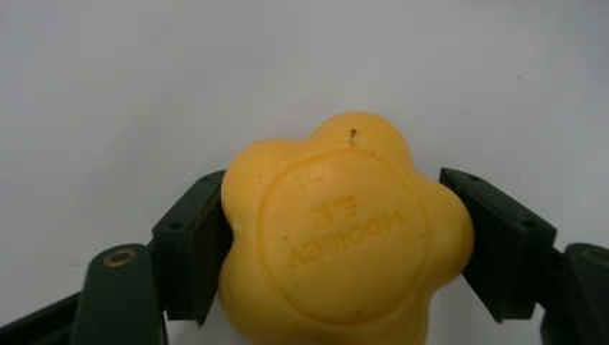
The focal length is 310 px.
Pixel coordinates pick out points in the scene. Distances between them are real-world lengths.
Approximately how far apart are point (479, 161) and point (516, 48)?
0.164ft

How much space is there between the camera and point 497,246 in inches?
2.80

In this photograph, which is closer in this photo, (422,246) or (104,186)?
(422,246)

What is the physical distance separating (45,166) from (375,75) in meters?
0.125

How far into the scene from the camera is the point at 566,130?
112mm

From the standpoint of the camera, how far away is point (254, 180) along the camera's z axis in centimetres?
7.0

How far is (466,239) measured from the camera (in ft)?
0.234

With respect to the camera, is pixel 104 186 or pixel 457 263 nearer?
pixel 457 263

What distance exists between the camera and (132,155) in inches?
4.39

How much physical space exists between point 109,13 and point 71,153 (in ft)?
0.195

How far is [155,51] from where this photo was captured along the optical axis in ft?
0.398

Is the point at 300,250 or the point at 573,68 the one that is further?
the point at 573,68

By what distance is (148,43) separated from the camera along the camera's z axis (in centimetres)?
12.2

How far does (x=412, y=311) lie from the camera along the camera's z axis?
0.064 metres

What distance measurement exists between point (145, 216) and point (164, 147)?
0.025 meters

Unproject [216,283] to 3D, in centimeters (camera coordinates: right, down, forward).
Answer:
(-2.2, 2.8, 7.8)

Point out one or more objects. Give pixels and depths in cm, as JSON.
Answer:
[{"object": "yellow flower-shaped block", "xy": [345, 240], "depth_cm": 6.3}]

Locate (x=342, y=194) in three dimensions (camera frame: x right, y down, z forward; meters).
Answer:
(0.008, 0.005, 0.064)
